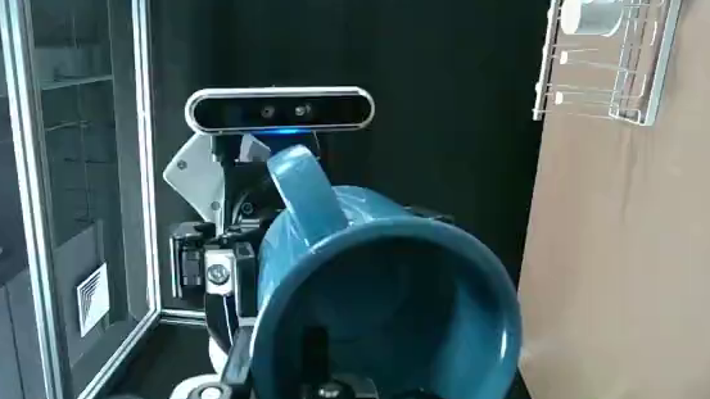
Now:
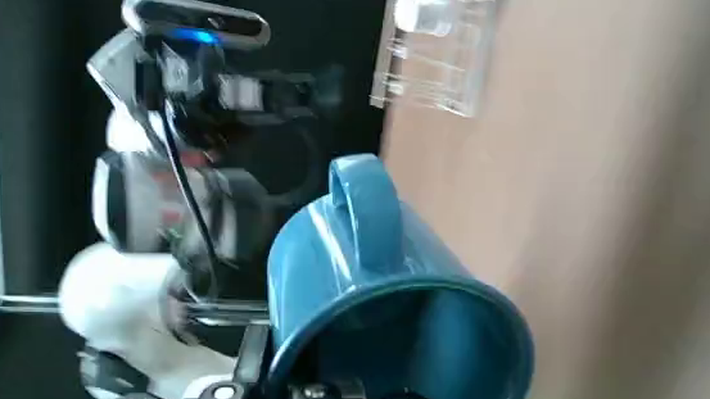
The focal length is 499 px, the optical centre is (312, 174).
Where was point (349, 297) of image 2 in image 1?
moved
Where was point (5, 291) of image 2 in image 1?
[162, 305]
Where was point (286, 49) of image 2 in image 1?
[426, 64]
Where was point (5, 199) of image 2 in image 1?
[165, 219]
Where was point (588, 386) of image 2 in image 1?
out of view
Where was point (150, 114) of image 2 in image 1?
moved
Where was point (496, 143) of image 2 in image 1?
[691, 156]
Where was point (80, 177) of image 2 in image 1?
hidden
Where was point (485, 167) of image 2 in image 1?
[676, 185]
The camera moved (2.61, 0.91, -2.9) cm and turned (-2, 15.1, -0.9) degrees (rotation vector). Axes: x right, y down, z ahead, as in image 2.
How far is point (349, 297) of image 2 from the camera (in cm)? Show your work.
Match in image 1: it moved, so can't triangulate
Depth ≈ 11.9 cm
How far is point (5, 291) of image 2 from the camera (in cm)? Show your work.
Match in image 1: (162, 305)
Lens distortion: small
With the camera's turn undone = (162, 305) rotated by (2, -15.1, 0.9) degrees = (2, 298)
Parallax in y = 298 - 291 = 7 px, too small to triangulate
Depth ≈ 148.8 cm
